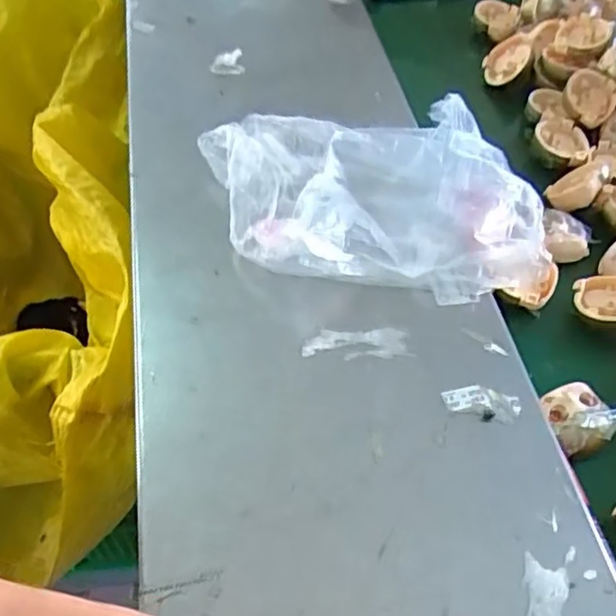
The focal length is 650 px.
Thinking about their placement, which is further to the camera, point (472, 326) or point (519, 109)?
point (519, 109)

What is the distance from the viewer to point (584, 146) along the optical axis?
57.2 centimetres

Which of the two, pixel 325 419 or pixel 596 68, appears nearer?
pixel 325 419

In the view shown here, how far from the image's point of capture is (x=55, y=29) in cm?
96.1

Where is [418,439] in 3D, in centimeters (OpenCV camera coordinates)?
(6.4, 7.6, 36.5)

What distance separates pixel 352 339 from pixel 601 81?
37.3 cm

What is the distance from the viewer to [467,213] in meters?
0.46

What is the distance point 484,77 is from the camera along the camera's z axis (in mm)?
673

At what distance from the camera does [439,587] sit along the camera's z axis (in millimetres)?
308

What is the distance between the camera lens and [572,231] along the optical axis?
0.50m

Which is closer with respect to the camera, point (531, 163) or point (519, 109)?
point (531, 163)

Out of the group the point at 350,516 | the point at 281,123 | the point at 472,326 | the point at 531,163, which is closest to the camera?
the point at 350,516

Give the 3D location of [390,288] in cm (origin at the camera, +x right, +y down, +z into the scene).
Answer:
(5.6, -1.2, 44.2)

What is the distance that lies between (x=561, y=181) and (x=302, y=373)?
0.30 m

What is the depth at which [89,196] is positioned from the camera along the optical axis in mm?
617

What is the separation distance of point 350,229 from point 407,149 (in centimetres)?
8.2

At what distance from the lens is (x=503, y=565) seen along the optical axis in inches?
12.46

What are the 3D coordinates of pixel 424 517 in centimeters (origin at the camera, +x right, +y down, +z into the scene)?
(6.2, 11.1, 33.1)

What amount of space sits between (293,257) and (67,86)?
22.78 inches

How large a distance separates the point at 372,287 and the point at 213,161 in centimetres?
16.4

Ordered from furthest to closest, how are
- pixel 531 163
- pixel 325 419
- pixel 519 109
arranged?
pixel 519 109, pixel 531 163, pixel 325 419

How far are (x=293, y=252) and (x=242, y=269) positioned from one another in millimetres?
50

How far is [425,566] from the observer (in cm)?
31.4
